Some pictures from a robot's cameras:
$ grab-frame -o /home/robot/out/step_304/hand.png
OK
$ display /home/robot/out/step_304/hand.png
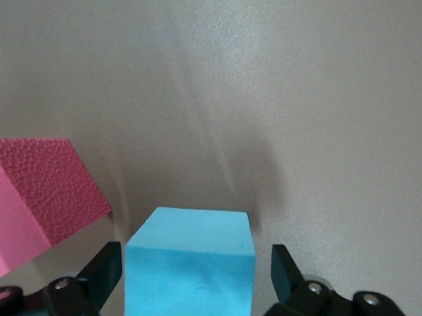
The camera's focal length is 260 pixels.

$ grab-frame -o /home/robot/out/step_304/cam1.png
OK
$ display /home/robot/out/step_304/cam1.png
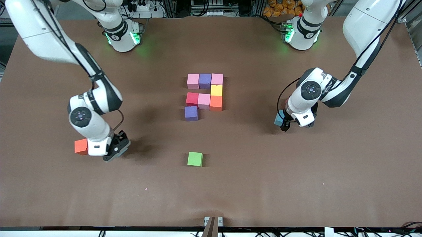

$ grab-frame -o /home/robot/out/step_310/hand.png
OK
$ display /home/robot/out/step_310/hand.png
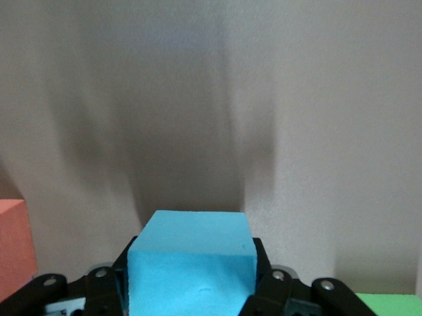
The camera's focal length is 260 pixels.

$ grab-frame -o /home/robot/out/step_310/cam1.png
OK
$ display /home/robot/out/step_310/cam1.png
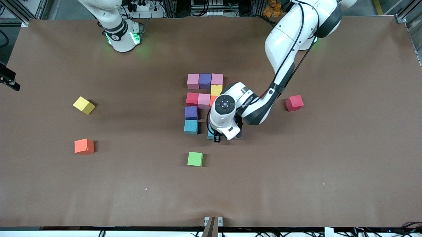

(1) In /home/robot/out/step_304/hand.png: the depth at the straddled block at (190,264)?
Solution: Somewhere near 11.7 cm.
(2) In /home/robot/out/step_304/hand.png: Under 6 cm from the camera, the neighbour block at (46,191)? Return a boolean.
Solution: False
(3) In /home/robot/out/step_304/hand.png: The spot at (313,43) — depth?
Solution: Its depth is about 15.9 cm.
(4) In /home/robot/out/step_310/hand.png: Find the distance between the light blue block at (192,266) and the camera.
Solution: The light blue block at (192,266) sits about 11.8 cm away.
